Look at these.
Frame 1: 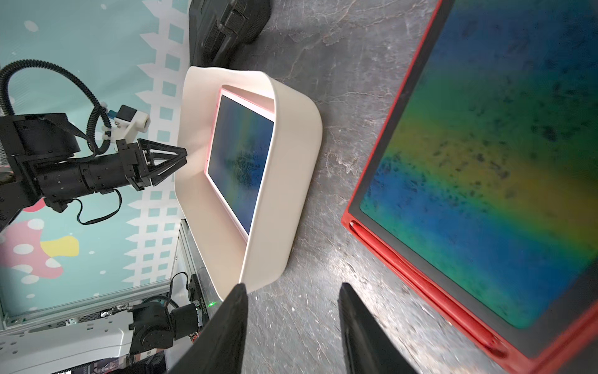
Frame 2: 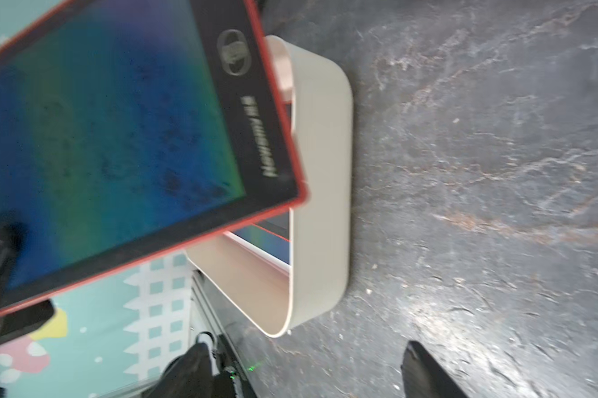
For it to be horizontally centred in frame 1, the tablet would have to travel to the left.
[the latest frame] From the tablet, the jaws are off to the right as seen in the photo.
